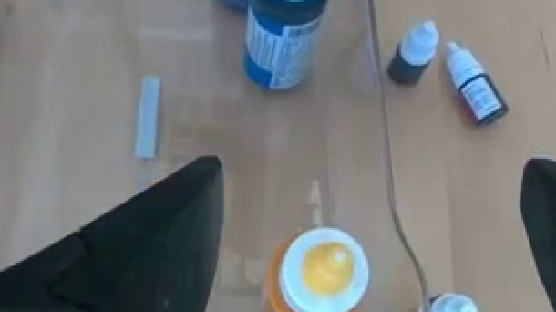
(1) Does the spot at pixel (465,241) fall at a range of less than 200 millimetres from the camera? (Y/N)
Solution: N.
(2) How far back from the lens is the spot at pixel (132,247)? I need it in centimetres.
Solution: 7.2 centimetres.
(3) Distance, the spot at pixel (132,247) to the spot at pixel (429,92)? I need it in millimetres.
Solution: 273 millimetres.
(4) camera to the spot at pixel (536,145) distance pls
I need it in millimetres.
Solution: 315 millimetres.
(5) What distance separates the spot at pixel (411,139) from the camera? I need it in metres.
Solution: 0.312 metres.
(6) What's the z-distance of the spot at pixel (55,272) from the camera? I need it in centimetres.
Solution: 6.6 centimetres.
